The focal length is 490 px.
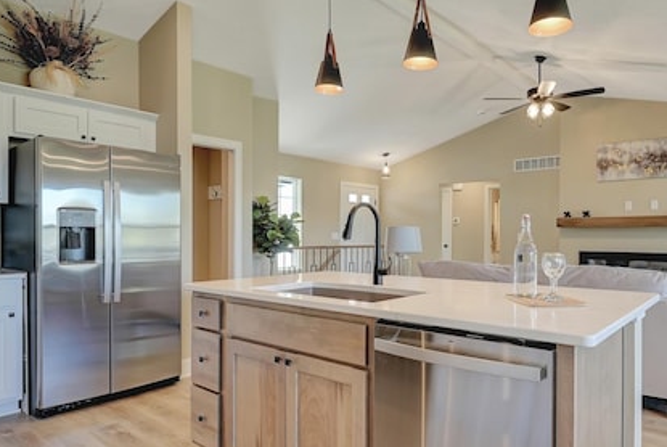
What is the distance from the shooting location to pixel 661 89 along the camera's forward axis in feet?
17.5

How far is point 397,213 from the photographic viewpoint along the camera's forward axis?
9535 millimetres

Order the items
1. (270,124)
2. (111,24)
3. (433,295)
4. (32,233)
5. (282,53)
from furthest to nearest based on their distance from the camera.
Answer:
(270,124)
(282,53)
(111,24)
(32,233)
(433,295)

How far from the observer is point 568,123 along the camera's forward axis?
6.88 metres

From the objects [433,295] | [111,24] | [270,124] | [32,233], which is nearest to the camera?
[433,295]

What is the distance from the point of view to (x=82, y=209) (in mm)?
3535

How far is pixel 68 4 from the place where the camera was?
4049 millimetres

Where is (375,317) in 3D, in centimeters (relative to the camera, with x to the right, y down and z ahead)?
(15, 33, 167)

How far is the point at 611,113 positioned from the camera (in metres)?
6.44

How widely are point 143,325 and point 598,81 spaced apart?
560 centimetres

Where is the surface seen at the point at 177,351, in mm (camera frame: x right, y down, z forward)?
(-1211, 1019, 3955)

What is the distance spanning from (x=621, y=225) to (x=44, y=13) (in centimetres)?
661

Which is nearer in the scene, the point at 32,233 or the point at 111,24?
the point at 32,233

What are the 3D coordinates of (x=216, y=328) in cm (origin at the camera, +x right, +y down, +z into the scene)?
(-57, 52, 245)

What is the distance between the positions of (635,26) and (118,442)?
4614 millimetres

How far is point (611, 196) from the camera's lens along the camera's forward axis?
638cm

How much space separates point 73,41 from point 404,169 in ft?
20.9

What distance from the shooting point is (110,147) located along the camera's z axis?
363 centimetres

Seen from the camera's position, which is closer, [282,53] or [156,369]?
[156,369]

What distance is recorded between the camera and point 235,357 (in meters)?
2.31

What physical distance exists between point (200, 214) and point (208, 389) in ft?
12.3

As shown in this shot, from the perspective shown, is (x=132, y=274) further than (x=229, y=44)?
No

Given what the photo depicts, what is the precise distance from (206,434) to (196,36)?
357 centimetres
